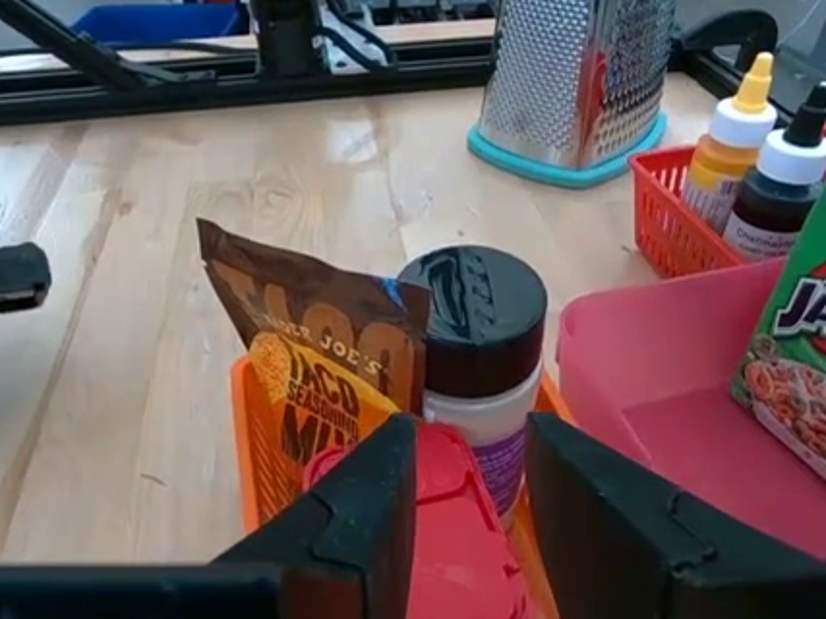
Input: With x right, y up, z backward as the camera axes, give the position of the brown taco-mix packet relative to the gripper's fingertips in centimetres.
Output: (-3.2, 2.0, -6.8)
